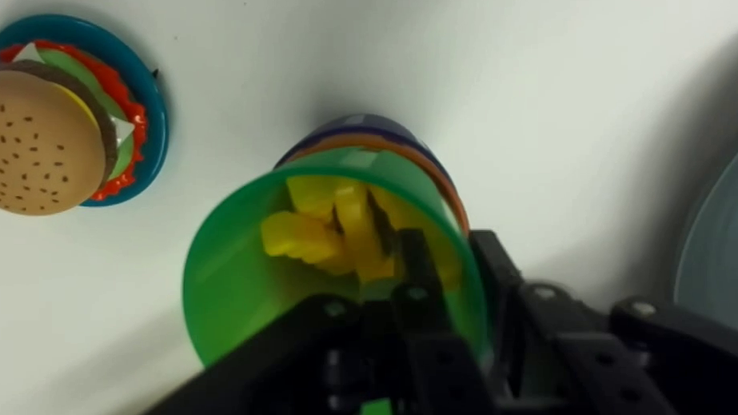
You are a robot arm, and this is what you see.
<question>Looking at this photo, what's the depth of point (588, 46)?</question>
<answer>About 26.9 centimeters.</answer>
<question>Report the depth value at point (224, 116).</question>
<answer>About 28.8 centimeters.</answer>
<question>Given point (599, 246) and point (517, 361), return the one farther from the camera.</question>
<answer>Point (599, 246).</answer>
<question>which one closer to camera, point (84, 13) or point (524, 295)?</question>
<answer>Point (524, 295).</answer>
